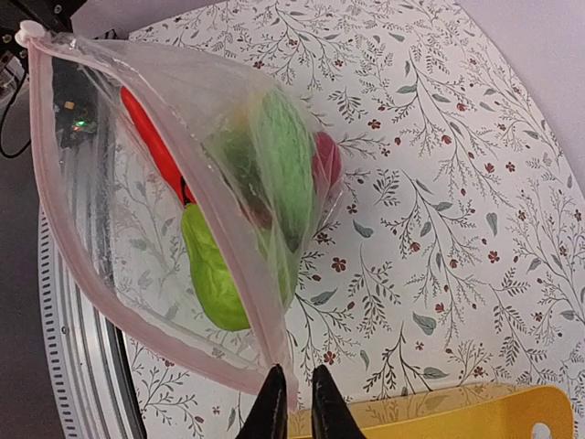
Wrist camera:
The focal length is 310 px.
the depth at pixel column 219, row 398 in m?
Around 0.303 metres
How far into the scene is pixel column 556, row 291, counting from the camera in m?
Around 0.310 metres
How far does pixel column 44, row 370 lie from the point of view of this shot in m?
Around 0.311 metres
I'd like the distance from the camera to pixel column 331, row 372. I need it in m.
Around 0.307 metres
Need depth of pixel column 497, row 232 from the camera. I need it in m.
Around 0.343 metres
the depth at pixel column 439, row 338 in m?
Around 0.309 metres
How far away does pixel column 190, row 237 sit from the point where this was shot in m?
Around 0.185 metres
